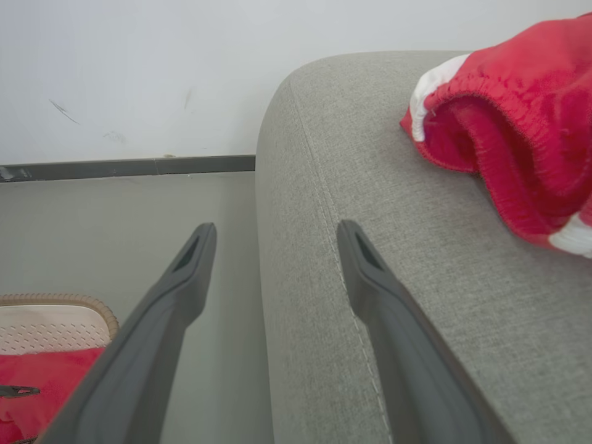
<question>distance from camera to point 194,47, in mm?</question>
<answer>553</answer>
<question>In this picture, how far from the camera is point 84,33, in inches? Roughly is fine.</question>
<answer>20</answer>
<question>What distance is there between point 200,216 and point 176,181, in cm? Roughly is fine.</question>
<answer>14</answer>
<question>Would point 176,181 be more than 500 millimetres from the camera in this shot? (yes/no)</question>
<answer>Yes.</answer>
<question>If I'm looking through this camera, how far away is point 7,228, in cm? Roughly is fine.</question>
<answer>58</answer>
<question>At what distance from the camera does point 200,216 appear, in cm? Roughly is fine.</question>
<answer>64</answer>
